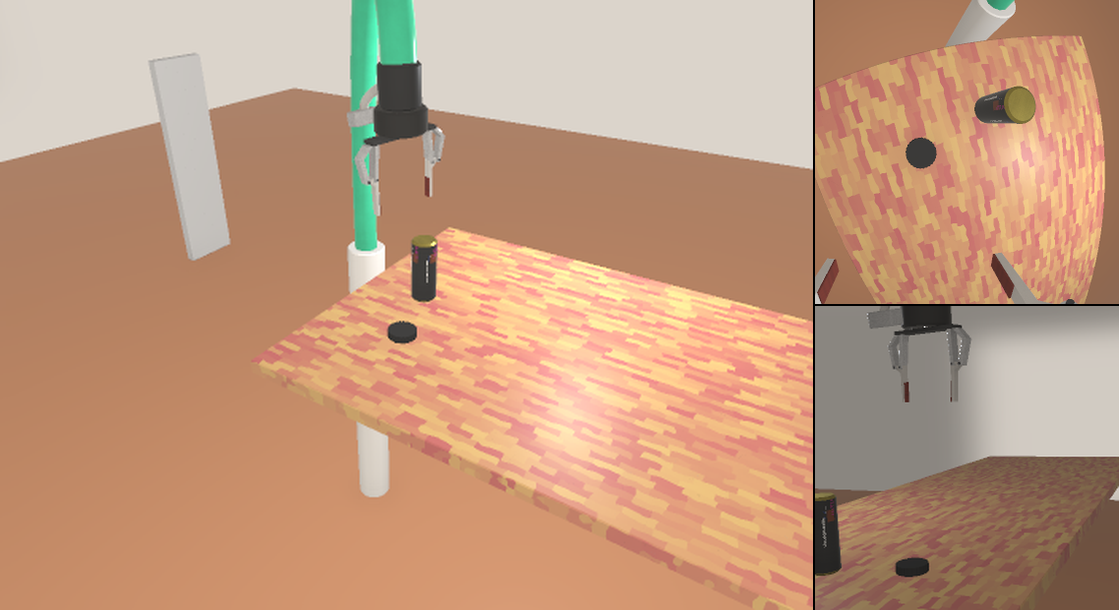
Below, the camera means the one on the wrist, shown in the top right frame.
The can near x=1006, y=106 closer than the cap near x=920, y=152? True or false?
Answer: true
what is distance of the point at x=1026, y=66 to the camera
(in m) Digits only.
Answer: 0.432
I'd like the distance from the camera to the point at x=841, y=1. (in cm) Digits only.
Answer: 91.6
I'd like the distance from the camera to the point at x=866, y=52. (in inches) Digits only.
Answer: 40.0
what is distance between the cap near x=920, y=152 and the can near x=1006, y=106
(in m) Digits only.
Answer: 0.176
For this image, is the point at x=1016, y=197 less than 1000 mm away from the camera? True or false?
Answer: true
